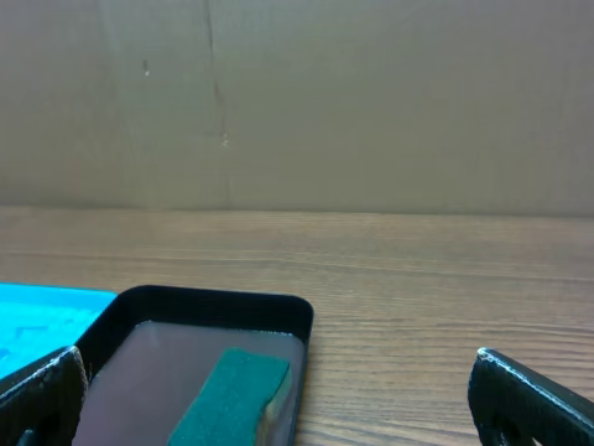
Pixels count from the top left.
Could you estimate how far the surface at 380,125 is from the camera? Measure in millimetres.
570 millimetres.

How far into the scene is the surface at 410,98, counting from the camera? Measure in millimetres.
549 millimetres.

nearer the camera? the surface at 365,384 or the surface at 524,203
The surface at 365,384.

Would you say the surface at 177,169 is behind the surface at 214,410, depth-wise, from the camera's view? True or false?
True.

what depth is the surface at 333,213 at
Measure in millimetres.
636 millimetres.

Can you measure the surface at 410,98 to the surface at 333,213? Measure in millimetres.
201 millimetres.

